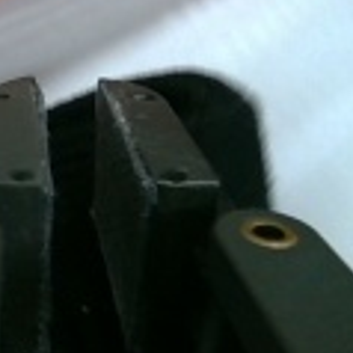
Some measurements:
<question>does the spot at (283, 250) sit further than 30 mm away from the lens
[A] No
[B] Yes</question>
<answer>B</answer>
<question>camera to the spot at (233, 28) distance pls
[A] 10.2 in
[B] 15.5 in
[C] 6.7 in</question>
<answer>A</answer>
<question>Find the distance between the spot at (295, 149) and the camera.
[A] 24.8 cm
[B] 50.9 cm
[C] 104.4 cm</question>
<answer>A</answer>
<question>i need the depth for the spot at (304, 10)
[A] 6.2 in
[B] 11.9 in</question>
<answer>B</answer>
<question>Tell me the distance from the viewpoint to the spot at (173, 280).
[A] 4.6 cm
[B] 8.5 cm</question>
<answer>B</answer>
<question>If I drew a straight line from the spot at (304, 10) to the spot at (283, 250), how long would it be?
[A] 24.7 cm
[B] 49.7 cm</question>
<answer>A</answer>
